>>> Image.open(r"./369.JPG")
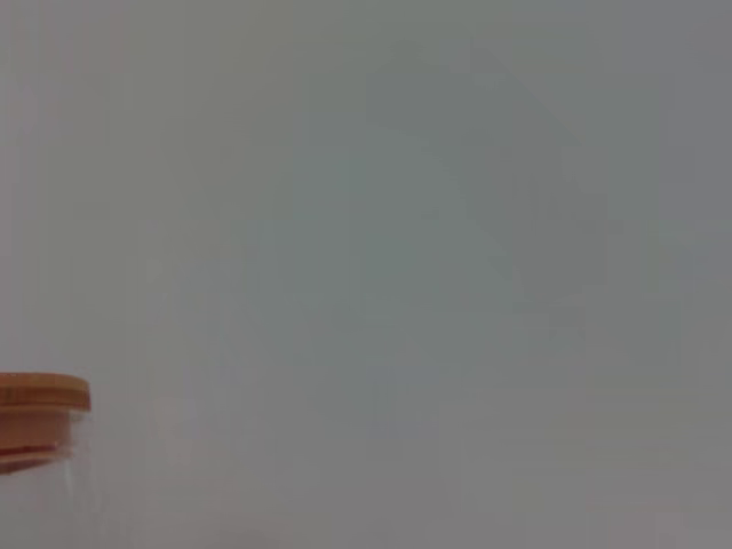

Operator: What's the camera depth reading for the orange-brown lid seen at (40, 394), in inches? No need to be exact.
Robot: 11 in
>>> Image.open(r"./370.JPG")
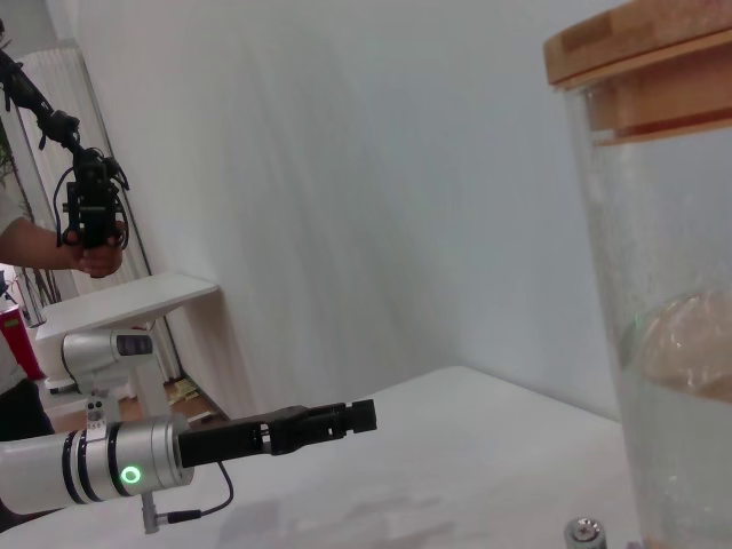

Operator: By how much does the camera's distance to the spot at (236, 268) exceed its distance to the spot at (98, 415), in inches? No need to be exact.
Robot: 52 in
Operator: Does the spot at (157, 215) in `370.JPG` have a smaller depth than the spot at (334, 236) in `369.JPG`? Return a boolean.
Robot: false
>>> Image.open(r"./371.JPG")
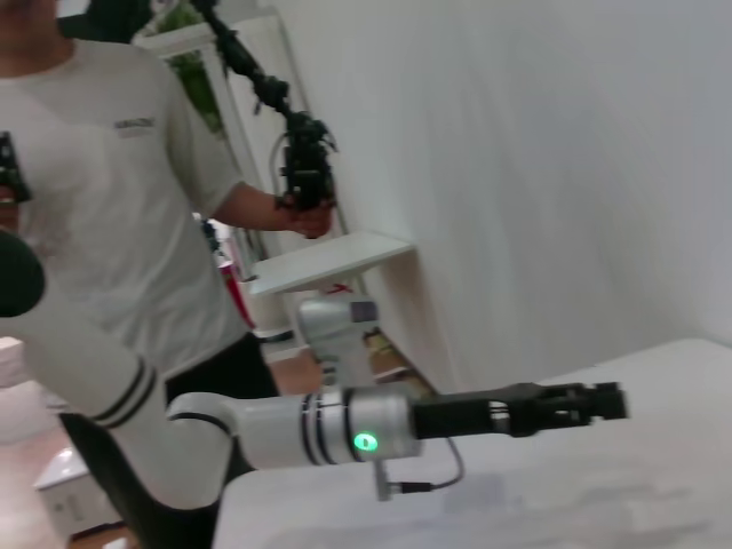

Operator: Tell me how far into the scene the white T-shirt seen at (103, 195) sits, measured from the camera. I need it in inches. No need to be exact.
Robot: 39 in
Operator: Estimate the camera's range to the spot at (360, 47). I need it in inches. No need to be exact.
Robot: 79 in
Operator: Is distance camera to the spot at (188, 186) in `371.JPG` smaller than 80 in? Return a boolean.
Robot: true
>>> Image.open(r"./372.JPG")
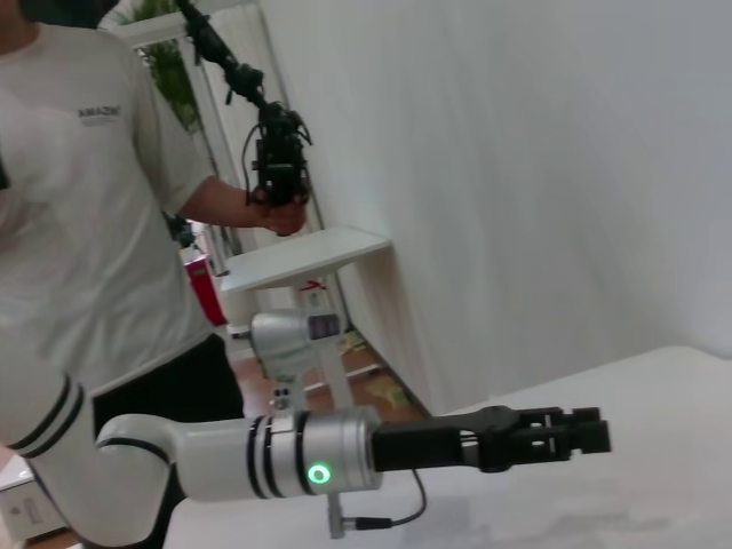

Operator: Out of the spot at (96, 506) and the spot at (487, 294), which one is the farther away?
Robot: the spot at (487, 294)
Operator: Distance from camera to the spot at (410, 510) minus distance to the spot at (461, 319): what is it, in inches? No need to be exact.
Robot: -39 in
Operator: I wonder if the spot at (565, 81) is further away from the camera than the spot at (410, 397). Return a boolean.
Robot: false
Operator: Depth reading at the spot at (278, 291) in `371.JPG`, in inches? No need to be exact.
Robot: 82 in
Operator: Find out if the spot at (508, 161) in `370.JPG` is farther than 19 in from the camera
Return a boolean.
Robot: true
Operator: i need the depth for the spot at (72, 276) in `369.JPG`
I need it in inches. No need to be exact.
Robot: 16 in
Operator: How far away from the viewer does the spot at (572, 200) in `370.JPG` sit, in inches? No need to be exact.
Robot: 27 in
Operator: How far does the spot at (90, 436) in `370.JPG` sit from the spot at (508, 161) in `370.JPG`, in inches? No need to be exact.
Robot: 19 in
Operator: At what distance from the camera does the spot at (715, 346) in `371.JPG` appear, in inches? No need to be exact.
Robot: 32 in
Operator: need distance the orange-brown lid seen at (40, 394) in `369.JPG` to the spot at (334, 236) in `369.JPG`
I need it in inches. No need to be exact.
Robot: 7 in
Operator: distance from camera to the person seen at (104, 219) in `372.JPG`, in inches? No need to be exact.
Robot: 39 in
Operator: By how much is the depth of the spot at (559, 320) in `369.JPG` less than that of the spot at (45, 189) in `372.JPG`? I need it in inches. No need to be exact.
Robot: 23 in
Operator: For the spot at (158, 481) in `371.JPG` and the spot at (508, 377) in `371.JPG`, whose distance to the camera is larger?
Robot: the spot at (508, 377) in `371.JPG`
